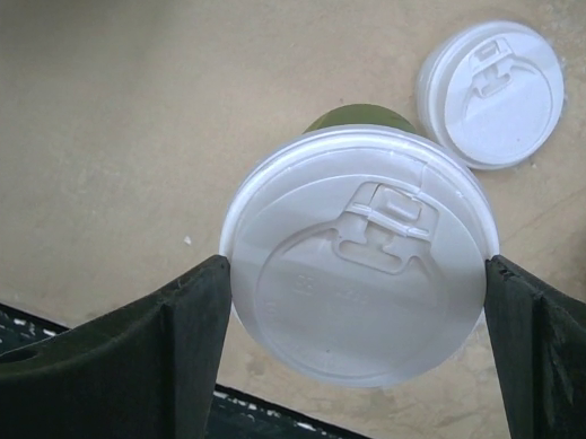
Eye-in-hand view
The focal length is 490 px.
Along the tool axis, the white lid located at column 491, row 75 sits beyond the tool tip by sixteen centimetres.
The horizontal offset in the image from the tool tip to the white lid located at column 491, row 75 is eight centimetres to the right.
